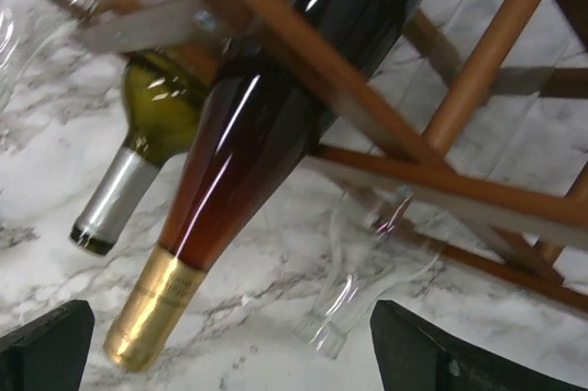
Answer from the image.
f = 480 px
Question: In the robot's view, is the gold foil cap at column 170, row 280 narrower than 10 mm?
(A) Yes (B) No
Answer: (B) No

Question: Keeping the camera still, which direction would the gold foil cap at column 170, row 280 have to move to be centred left-to-right in the image? Select left or right.
(A) right (B) left
Answer: (A) right

Question: For reaching the wine rack at column 170, row 14, does the gold foil cap at column 170, row 280 go up or down in the picture?
(A) up (B) down
Answer: (A) up

